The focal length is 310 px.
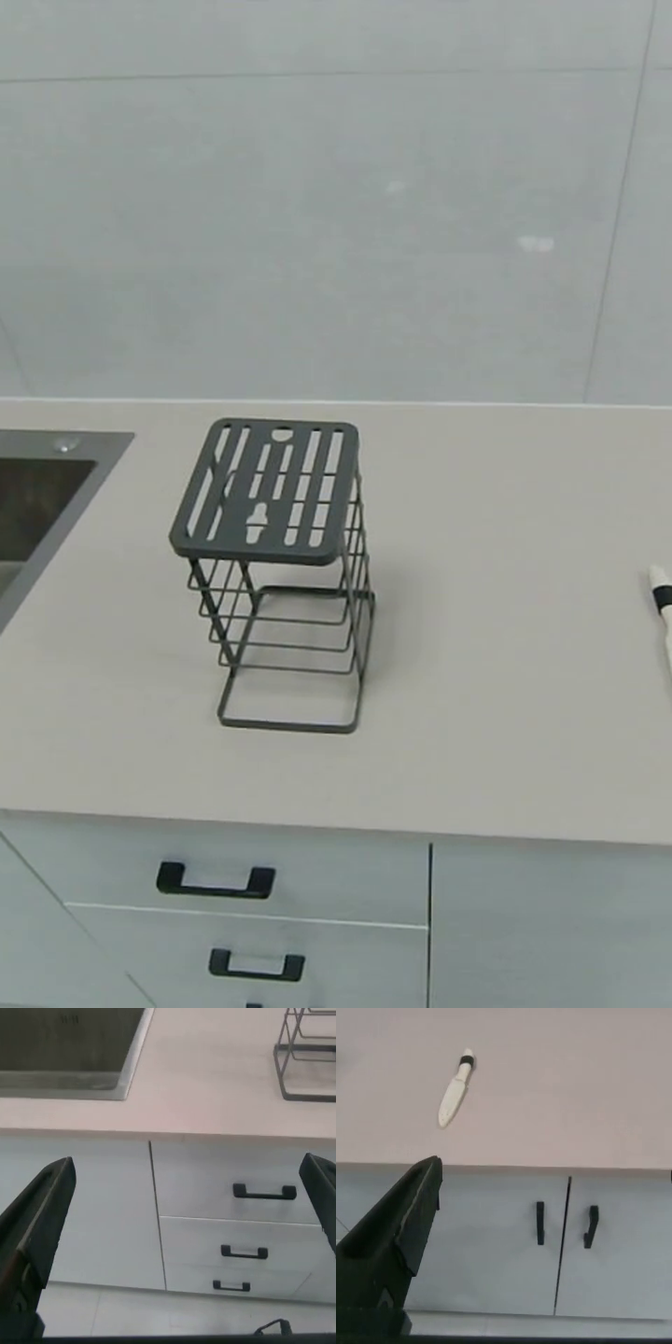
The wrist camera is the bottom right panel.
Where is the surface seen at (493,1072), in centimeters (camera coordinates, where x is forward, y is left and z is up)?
(53.4, 1.7, 18.0)

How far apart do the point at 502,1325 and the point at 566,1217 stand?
0.578 metres

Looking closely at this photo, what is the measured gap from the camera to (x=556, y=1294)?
75.0 cm

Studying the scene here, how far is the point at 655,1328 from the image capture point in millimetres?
858

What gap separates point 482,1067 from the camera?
55.0 cm

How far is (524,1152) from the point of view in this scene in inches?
16.12

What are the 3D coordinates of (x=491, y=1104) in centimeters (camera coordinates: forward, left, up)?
(47.8, 1.8, 11.1)

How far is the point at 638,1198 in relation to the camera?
1.408 ft

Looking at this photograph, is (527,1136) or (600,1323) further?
(600,1323)

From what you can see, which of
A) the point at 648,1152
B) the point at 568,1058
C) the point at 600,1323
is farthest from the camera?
the point at 600,1323

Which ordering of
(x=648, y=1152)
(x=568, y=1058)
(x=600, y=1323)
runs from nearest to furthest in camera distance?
(x=648, y=1152) < (x=568, y=1058) < (x=600, y=1323)

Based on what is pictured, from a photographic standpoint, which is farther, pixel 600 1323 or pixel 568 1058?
pixel 600 1323

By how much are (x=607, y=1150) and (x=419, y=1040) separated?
448mm

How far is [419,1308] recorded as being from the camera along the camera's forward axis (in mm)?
939

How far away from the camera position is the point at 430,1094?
50.5 centimetres

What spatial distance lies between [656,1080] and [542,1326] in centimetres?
74.7

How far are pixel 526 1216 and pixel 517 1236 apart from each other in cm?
7.1

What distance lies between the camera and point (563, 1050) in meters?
0.574

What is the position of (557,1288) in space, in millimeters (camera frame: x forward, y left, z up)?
(721, -129, -269)

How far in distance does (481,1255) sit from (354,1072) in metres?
0.412

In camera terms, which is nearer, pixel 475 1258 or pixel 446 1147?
pixel 446 1147

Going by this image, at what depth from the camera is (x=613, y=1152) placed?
0.397m

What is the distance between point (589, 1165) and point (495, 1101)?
0.188m
